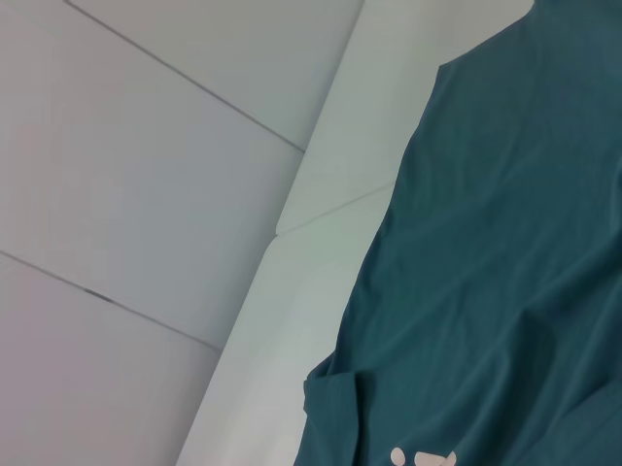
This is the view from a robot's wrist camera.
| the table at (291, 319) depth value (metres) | 0.80 |
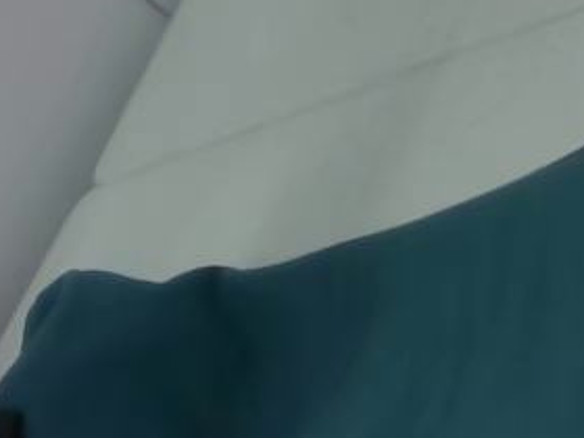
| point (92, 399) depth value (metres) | 0.58 |
